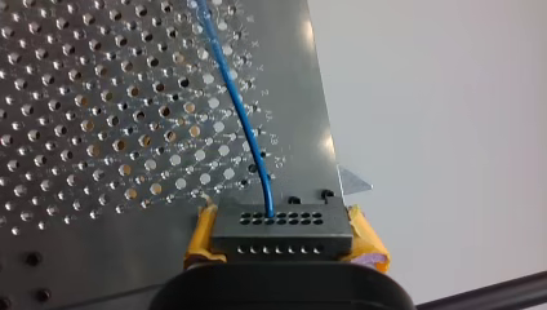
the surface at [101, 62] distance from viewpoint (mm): 303
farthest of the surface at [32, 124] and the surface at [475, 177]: surface at [475, 177]
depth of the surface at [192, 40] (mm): 311
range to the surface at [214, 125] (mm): 318
